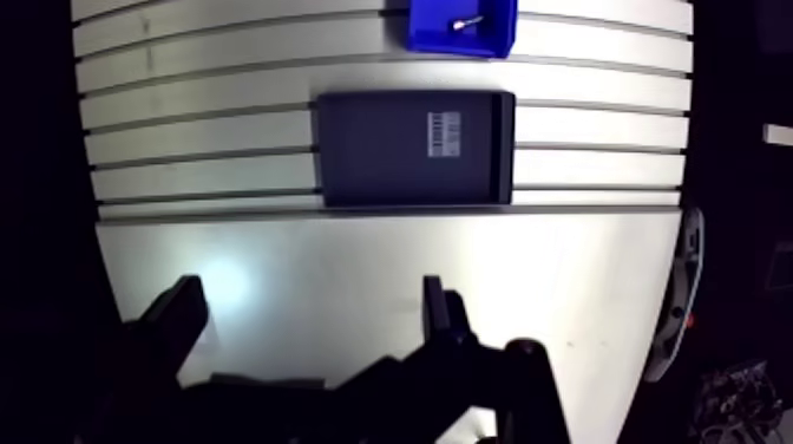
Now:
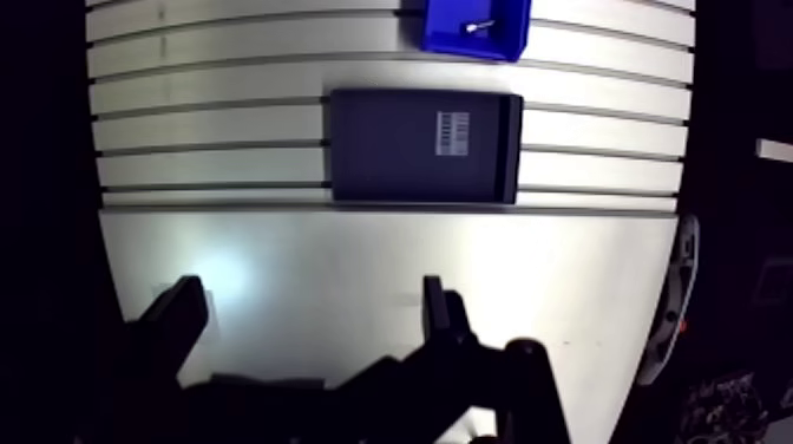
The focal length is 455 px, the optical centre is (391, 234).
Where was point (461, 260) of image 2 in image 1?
[460, 262]
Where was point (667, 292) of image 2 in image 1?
[672, 288]
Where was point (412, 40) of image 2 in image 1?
[398, 40]
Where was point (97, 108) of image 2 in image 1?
[88, 122]
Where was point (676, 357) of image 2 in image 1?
[684, 351]
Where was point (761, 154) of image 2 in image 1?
[769, 139]
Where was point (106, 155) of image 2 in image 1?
[100, 168]
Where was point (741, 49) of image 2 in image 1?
[744, 33]
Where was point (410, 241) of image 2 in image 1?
[406, 245]
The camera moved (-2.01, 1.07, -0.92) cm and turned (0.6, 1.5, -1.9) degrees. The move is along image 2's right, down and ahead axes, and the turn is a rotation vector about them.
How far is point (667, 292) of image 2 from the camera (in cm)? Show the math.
Match in image 1: (672, 288)
Lens distortion: too large to triangulate
Depth ≈ 58.5 cm
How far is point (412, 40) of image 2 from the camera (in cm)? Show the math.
Match in image 1: (398, 40)
Lens distortion: too large to triangulate
Depth ≈ 47.0 cm
